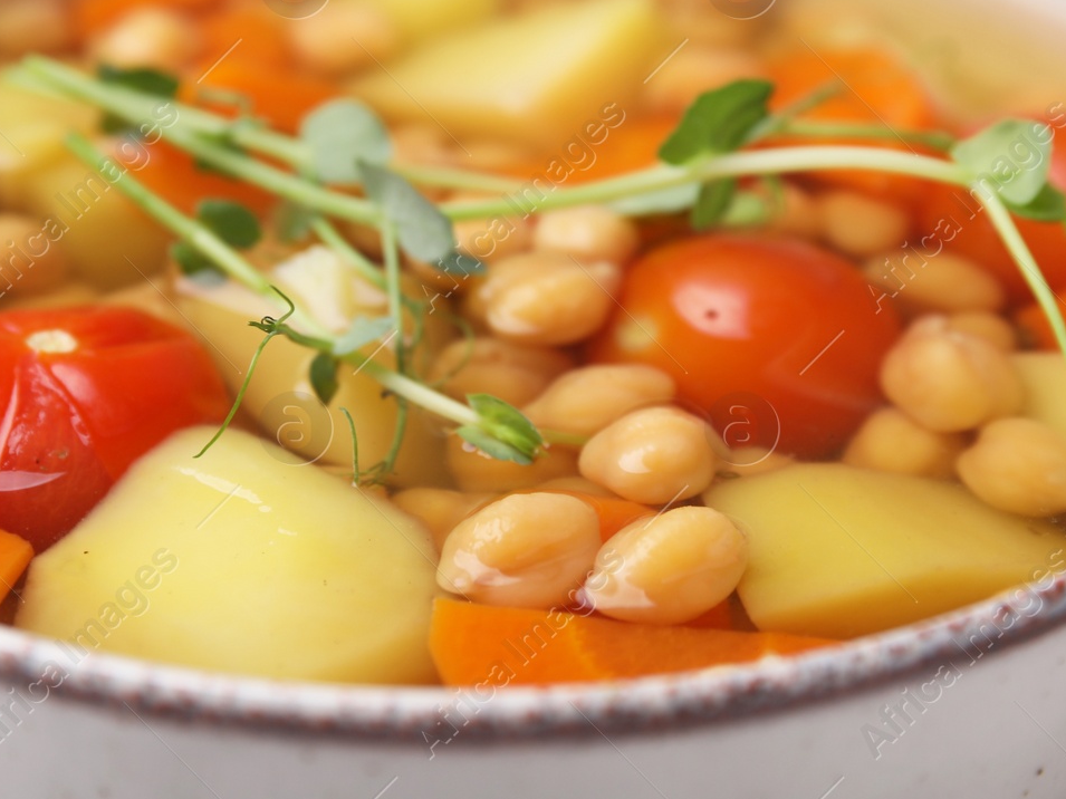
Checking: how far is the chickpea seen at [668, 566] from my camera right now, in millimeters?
Approx. 172 millimeters.

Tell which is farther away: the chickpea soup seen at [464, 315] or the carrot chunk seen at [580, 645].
The chickpea soup.

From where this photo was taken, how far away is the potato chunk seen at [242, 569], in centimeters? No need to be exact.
Approx. 17 centimeters.

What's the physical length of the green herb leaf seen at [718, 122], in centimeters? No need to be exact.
Approx. 1 centimeter.

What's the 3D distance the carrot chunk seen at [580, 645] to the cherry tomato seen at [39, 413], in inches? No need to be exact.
Approx. 2 inches.

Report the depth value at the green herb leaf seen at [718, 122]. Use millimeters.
Approx. 199 millimeters.

